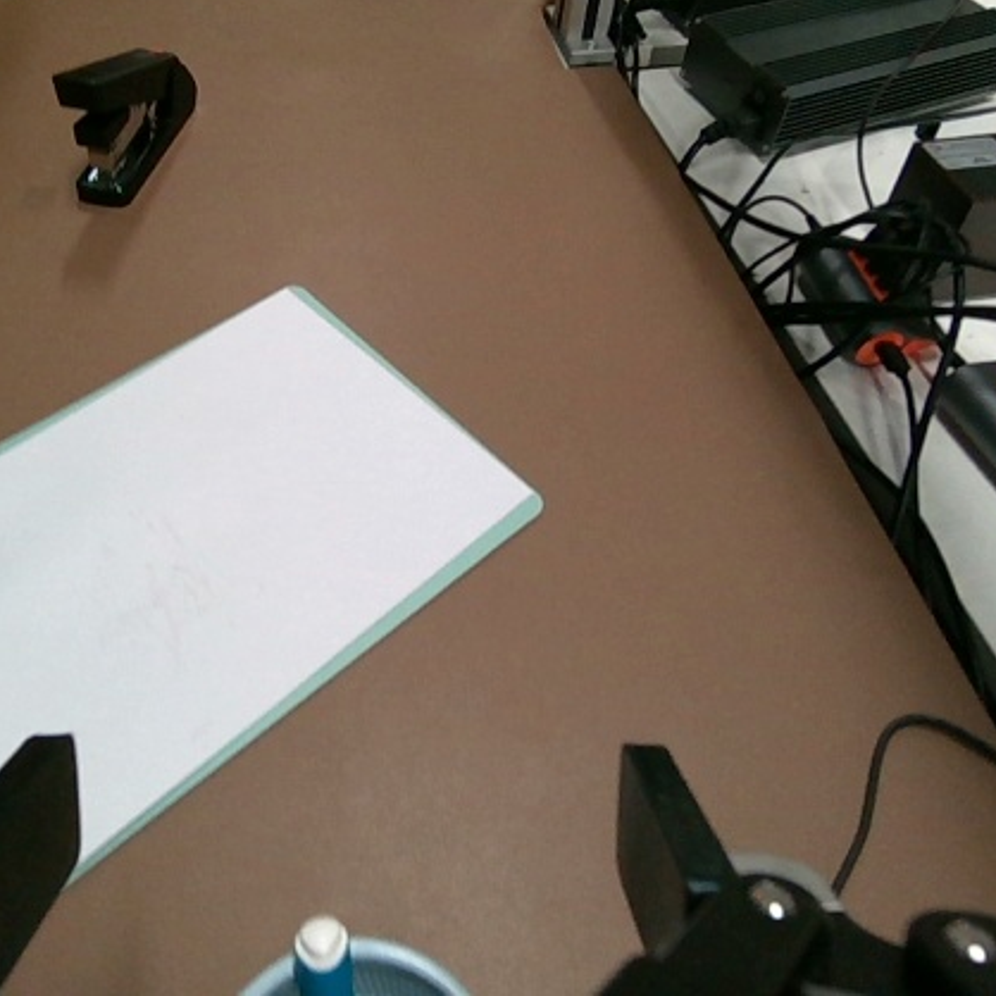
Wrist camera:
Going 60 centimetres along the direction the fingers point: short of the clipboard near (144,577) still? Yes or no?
No
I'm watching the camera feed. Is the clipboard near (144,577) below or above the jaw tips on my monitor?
Above
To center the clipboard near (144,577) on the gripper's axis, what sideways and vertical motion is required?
Left 12.1 centimetres / down 4.7 centimetres
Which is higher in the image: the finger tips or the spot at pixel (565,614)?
The spot at pixel (565,614)
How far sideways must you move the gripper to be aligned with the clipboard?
Left 12.1 centimetres
